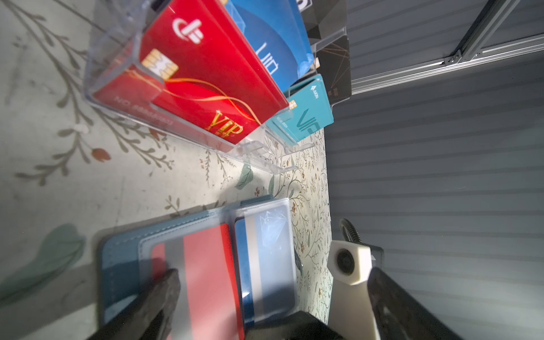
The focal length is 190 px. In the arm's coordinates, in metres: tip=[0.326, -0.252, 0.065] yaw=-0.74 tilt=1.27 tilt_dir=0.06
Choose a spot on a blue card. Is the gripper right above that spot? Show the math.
Blue card: pixel (265, 258)
Where the gripper would land: (200, 273)
Error right in the image ~ 0.048 m
Error up in the image ~ 0.003 m
Image right, in the arm's axes = (cos(yaw), sin(yaw)) = (cos(-0.74), sin(-0.74)) = (0.738, -0.674)
Image up, in the arm's axes = (-sin(yaw), cos(yaw)) = (0.674, 0.738)
Move = error right * image right + error up * image up = 0.048 * (0.738, -0.674) + 0.003 * (0.674, 0.738) = (0.037, -0.030) m
Goal = tip + move = (0.326, -0.252) + (0.037, -0.030) = (0.363, -0.282) m
Distance to move = sqrt(0.037**2 + (-0.030)**2) = 0.048 m
Lined up (within 0.02 m)? 0.048 >= 0.02, so no
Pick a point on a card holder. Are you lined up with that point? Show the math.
Card holder: pixel (118, 258)
Where the gripper would land: (200, 273)
Error right in the image ~ -0.042 m
Error up in the image ~ 0.012 m
Image right, in the arm's axes = (cos(yaw), sin(yaw)) = (cos(-0.74), sin(-0.74)) = (0.738, -0.674)
Image up, in the arm's axes = (-sin(yaw), cos(yaw)) = (0.674, 0.738)
Move = error right * image right + error up * image up = -0.042 * (0.738, -0.674) + 0.012 * (0.674, 0.738) = (-0.023, 0.037) m
Goal = tip + move = (0.326, -0.252) + (-0.023, 0.037) = (0.303, -0.215) m
Distance to move = sqrt((-0.023)**2 + 0.037**2) = 0.044 m
Lined up (within 0.02 m)? 0.044 >= 0.02, so no
